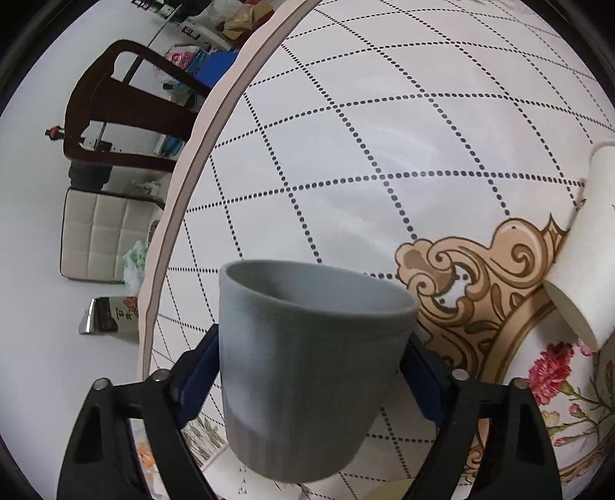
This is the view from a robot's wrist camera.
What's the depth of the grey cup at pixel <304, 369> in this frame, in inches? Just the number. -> 2.6
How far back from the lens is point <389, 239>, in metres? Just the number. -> 0.124
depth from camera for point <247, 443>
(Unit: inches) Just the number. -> 3.0
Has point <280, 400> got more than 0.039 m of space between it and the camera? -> yes
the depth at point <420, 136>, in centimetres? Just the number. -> 11.2
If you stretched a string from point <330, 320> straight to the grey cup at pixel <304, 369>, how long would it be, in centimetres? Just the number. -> 1.8
